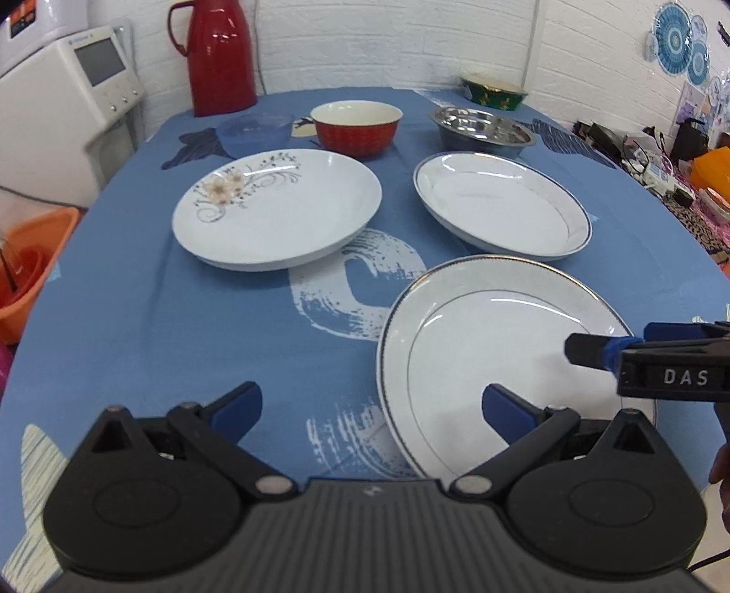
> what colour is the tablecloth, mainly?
Mostly blue
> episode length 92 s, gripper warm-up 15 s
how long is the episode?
92 s
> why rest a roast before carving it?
Resting lets the juices settle back into the meat so fewer run out when it's cut.
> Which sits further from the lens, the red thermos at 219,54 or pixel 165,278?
red thermos at 219,54
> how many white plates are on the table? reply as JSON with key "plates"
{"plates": 3}
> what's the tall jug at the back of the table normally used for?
It's used for holding and pouring drinks or other liquids.
